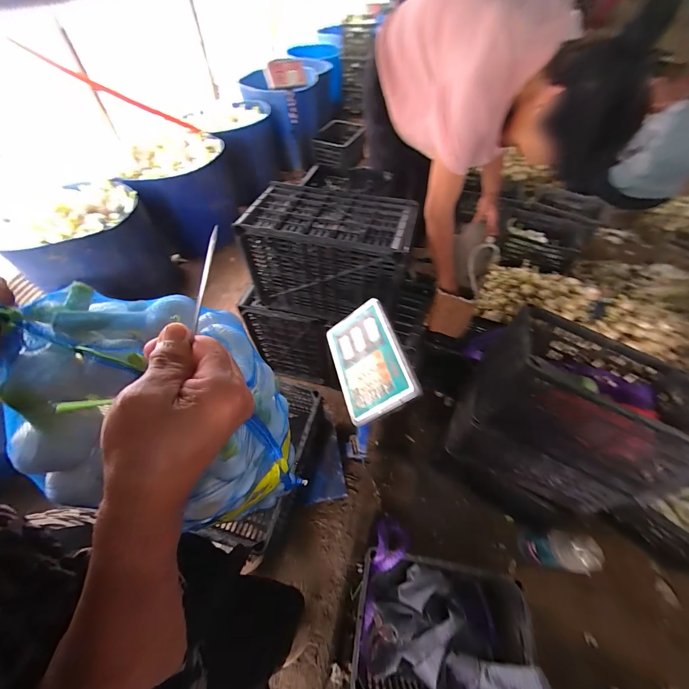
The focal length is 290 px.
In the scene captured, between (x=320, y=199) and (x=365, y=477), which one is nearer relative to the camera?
(x=320, y=199)

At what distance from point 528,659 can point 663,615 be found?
2.231ft

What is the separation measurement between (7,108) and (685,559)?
2879 mm

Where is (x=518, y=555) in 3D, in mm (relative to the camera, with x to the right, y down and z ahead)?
(609, 741, 1028)

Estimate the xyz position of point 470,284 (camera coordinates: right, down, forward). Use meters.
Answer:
(0.448, -0.214, 1.040)

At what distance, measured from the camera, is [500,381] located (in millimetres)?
763

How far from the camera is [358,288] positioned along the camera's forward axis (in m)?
0.801

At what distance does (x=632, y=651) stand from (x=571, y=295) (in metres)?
1.376

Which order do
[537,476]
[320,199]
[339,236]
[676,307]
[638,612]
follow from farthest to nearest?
[676,307] > [638,612] > [537,476] > [320,199] > [339,236]

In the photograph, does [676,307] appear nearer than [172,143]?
No

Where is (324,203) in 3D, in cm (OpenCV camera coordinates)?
(-5.4, -38.4, 79.8)

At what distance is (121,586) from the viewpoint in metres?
0.150

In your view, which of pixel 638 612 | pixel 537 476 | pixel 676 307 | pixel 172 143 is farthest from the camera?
pixel 676 307

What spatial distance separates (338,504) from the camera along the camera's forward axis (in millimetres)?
1020

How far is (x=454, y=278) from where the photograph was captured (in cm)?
104.2

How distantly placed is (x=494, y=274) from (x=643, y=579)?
1475mm

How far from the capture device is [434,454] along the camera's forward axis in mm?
1251

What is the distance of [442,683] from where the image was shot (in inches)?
30.04

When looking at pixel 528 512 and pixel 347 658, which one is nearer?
pixel 347 658

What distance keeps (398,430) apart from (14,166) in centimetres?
198.5

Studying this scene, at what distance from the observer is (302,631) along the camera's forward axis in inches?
31.53

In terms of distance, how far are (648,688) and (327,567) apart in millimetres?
984

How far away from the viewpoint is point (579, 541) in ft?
2.745
